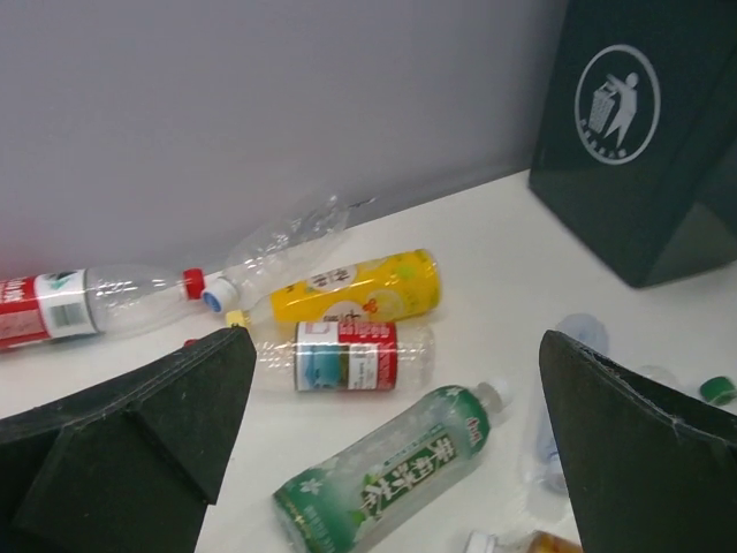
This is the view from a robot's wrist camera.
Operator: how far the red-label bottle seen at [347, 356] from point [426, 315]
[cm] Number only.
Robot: 14.8
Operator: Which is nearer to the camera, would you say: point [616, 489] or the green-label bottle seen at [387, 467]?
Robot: point [616, 489]
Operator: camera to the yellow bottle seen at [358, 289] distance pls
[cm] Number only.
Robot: 49.8
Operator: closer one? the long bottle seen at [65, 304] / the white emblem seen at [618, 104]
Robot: long bottle
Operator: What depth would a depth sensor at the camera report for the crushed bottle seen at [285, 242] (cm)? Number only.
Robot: 56.1
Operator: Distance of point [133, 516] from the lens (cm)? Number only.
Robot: 9.0
